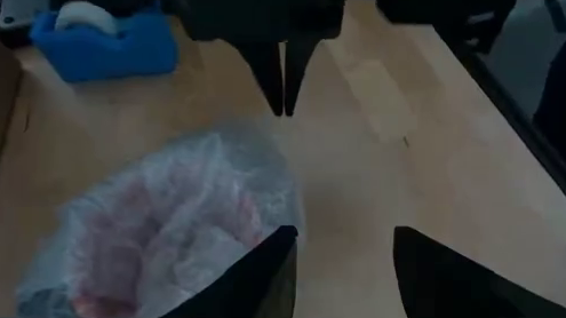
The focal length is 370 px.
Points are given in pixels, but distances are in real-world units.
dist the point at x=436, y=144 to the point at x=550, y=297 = 14.4 cm
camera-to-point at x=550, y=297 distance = 23.7 cm
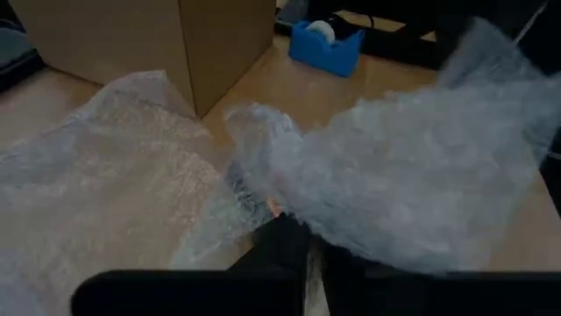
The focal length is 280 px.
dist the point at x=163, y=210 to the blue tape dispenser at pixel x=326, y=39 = 36.5 cm
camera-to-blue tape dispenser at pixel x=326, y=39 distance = 47.0 cm
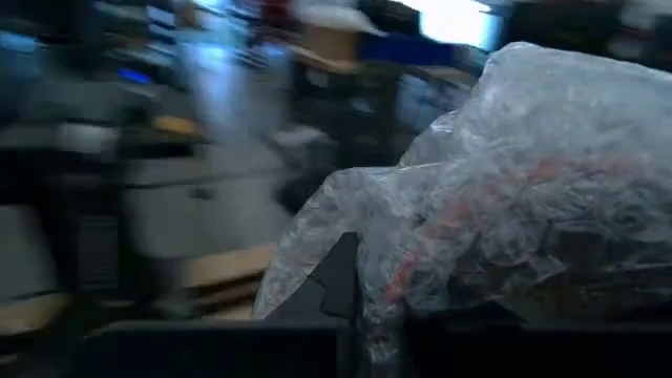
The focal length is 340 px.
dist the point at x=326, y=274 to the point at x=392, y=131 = 247.4 cm
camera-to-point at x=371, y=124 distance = 244.4 cm
